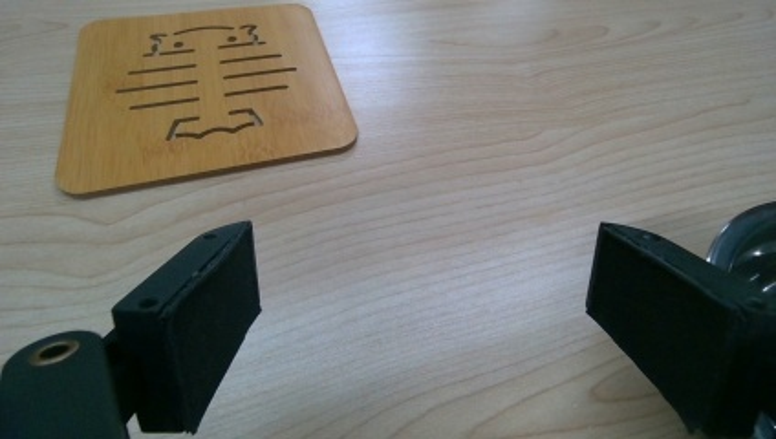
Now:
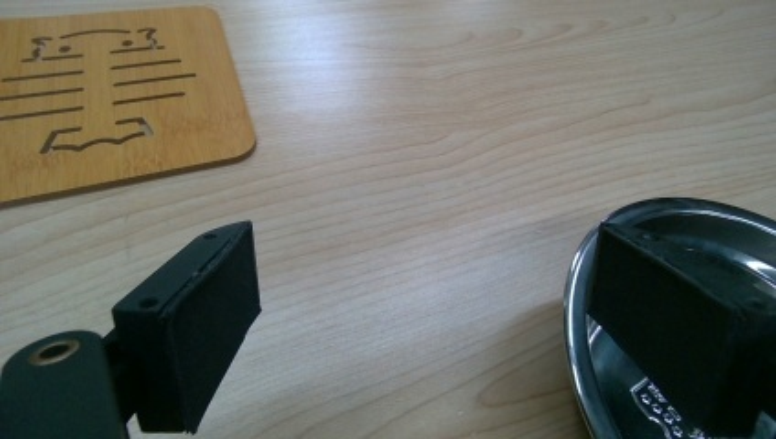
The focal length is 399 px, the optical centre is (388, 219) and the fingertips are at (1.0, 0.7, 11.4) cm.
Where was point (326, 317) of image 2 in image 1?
[438, 304]
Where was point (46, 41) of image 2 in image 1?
[162, 37]
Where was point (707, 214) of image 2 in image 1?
out of view
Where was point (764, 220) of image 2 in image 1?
out of view
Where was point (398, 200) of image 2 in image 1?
[497, 194]
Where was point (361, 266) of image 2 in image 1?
[466, 257]
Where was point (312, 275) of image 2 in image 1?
[421, 263]
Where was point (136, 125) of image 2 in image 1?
[246, 115]
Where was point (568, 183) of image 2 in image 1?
[668, 183]
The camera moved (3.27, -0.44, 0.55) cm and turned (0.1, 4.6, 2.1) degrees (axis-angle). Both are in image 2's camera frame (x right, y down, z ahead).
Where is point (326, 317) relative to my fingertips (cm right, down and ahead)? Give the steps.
In image 1: (438, 304)
Lens distortion: small
With the camera's turn undone = (438, 304) rotated by (-0.1, -4.6, -2.1) degrees = (409, 303)
Disparity in x = 409 - 326 = 83 px
Pixels from centre = 409 - 388 = 21 px
Depth = (focal length × move right - pixels from centre × move ahead) / disparity = (399 × 3.27 - 21 × 0.55) / 83 = (1304.73 - 11.55) / 83 = 1293.18 / 83 = 15.6 cm
Right of the camera = (x - centre x) × depth / focal length = (326 - 388) × 15.6 / 399 = -2.4 cm
Down from the camera = (y - centre y) × depth / focal length = (317 - 219) × 15.6 / 399 = 3.8 cm
From the fingertips = (right, down, depth) - fingertips = (-2.4, 3.8, 15.6) - (1.0, 0.7, 11.4) = (-3.4, 3.1, 4.2) cm
Between the fingers? no
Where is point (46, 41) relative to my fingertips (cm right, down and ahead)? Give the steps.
In image 1: (162, 37)
Lens distortion: small
With the camera's turn undone = (162, 37) rotated by (-0.1, -4.6, -2.1) degrees = (111, 38)
Disparity in x = 111 - 46 = 65 px
Pixels from centre = 111 - 388 = -277 px
Depth = (focal length × move right - pixels from centre × move ahead) / disparity = (399 × 3.27 - (-277) × 0.55) / 65 = (1304.73 - (-152.35)) / 65 = 1457.08 / 65 = 22.4 cm
Right of the camera ≈ -19.4 cm
Down from the camera ≈ -10.1 cm
From the fingertips = (right, down, depth) - fingertips = (-19.4, -10.1, 22.4) - (1.0, 0.7, 11.4) = (-20.4, -10.8, 11.0) cm
Between the fingers? no
